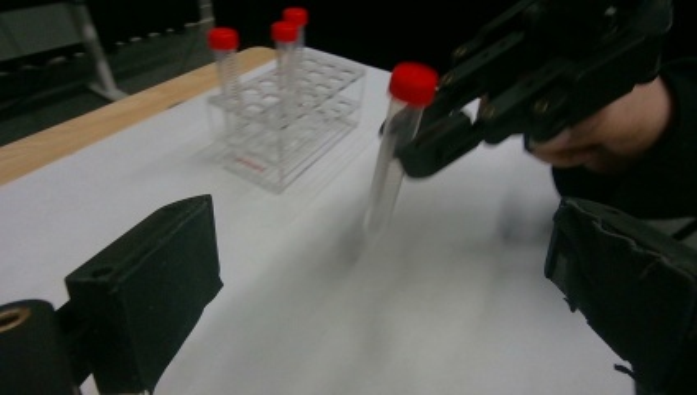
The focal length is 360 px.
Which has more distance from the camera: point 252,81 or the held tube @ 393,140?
point 252,81
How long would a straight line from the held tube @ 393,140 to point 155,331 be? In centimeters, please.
13.7
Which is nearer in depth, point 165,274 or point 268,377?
point 165,274
